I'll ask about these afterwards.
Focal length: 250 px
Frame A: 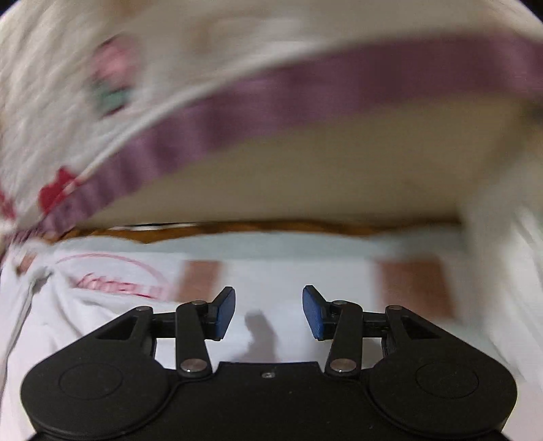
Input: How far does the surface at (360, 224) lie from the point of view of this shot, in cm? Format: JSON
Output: {"answer_cm": 25.0}
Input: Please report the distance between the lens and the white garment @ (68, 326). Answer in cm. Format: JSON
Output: {"answer_cm": 22.4}
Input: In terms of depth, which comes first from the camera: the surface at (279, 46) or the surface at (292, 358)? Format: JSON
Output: {"answer": "surface at (279, 46)"}
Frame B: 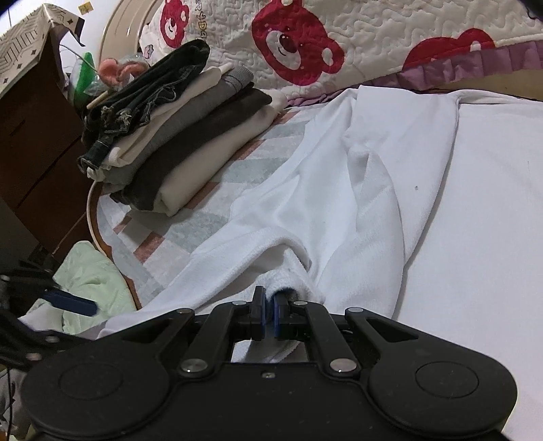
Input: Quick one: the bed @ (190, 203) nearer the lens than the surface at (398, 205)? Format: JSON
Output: {"answer": false}
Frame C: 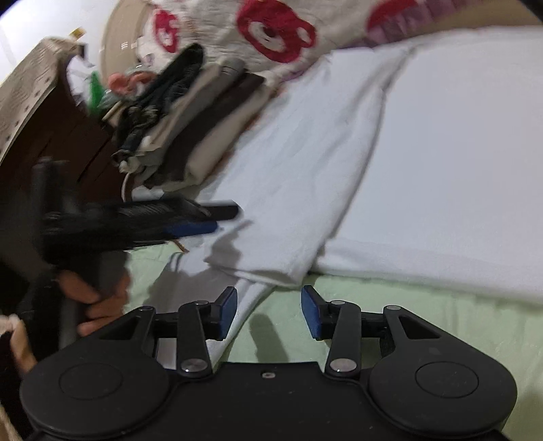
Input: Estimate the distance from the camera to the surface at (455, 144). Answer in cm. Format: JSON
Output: {"answer_cm": 16.3}
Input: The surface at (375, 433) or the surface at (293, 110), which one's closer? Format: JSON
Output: {"answer": "surface at (375, 433)"}
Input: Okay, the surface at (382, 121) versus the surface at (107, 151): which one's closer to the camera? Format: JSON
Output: {"answer": "surface at (382, 121)"}
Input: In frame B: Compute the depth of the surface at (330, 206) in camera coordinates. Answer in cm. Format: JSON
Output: {"answer_cm": 22.2}
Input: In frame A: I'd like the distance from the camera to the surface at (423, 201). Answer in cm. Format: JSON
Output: {"answer_cm": 20.4}
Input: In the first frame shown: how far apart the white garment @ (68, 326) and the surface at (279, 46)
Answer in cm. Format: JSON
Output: {"answer_cm": 35.4}
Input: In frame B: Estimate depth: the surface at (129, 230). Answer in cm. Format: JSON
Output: {"answer_cm": 48.3}
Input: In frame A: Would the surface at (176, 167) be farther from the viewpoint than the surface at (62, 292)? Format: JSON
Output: {"answer": false}
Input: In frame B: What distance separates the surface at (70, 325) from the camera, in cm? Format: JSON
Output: {"answer_cm": 29.7}
